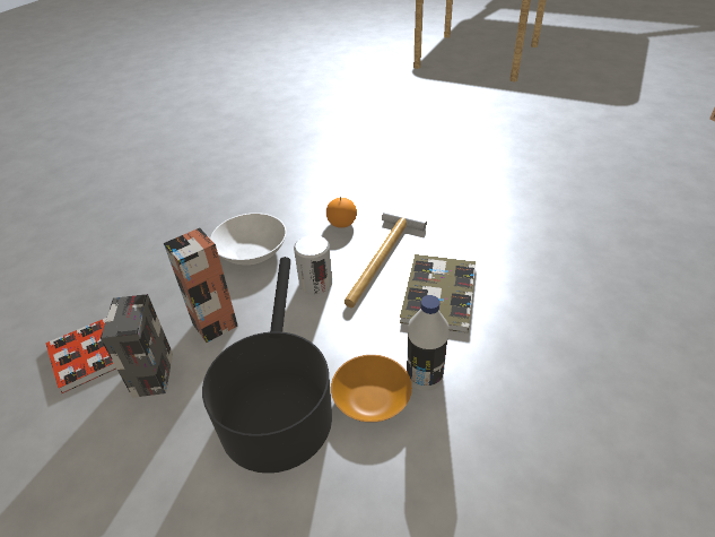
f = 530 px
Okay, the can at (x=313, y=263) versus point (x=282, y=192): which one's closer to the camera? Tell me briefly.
The can at (x=313, y=263), it seems.
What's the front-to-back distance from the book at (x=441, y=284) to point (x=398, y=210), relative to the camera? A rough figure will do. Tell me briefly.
9 inches, approximately.
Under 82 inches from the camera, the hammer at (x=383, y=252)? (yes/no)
Yes
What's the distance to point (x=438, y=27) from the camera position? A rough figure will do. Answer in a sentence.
Its depth is about 96 inches.
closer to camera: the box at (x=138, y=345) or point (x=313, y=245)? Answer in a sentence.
It's the box at (x=138, y=345).
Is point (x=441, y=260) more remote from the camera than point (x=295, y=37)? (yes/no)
No
